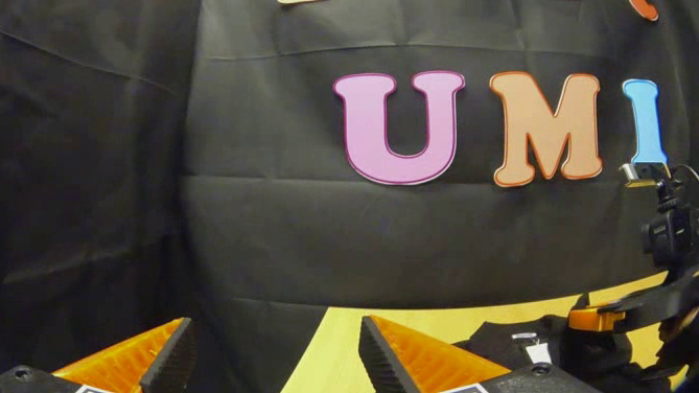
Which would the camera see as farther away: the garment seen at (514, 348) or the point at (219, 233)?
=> The point at (219, 233).
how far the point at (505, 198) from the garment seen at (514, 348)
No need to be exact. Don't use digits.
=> Forty-one centimetres.
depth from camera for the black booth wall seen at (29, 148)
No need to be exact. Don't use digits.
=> Thirty-one centimetres.
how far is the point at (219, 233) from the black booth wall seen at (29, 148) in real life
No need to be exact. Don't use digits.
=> Sixty centimetres.
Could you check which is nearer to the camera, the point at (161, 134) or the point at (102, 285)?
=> The point at (102, 285).
